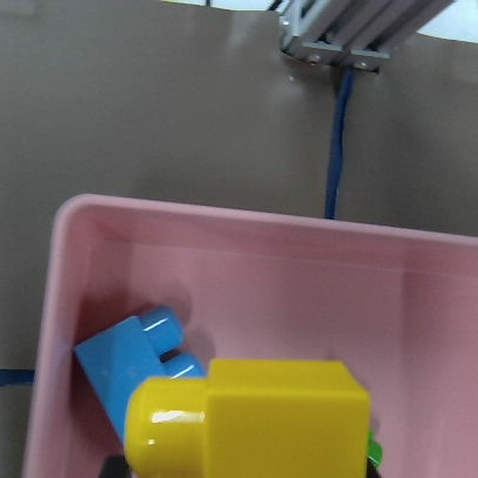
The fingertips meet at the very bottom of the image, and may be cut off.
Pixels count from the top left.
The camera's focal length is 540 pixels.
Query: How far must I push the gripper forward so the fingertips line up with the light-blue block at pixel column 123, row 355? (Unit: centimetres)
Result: Close to 14.0 cm.
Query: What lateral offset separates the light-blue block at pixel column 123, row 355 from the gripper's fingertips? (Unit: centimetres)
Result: 5.6 cm left, more or less.
